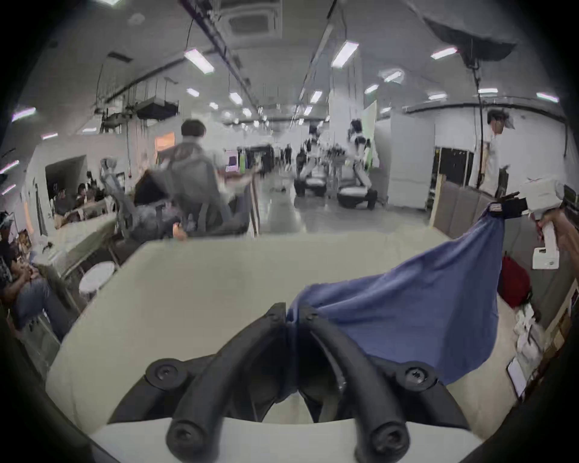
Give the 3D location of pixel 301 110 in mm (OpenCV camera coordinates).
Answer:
(470, -5167, 6098)

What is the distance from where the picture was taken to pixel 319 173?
375.6 centimetres

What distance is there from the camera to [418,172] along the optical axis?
248.7cm

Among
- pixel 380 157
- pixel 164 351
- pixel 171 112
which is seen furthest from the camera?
pixel 171 112

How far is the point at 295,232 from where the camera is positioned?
211.1 cm

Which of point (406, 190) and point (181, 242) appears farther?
point (406, 190)

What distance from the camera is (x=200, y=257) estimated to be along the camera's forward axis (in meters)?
0.747

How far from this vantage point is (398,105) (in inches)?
206.53

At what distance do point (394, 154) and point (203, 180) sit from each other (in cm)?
299.2

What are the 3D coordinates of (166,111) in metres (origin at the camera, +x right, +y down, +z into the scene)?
(-4.540, -4.437, 4.193)

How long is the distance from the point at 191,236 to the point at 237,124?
23.911ft

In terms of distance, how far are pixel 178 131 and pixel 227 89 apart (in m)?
2.520

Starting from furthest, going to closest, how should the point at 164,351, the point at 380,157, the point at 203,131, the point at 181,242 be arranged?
the point at 380,157 > the point at 203,131 > the point at 181,242 > the point at 164,351

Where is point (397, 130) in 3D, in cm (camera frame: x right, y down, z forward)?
(186.0, -177.1, 225.9)

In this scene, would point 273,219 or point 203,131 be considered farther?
point 273,219

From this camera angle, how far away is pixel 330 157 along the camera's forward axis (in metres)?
3.476

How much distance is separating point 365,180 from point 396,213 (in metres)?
0.813

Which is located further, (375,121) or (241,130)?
(241,130)

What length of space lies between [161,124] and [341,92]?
6.819 m

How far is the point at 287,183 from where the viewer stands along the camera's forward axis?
4698mm

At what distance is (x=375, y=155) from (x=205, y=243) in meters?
3.500

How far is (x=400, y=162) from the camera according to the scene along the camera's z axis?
8.153 feet

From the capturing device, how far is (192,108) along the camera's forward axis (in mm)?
5173
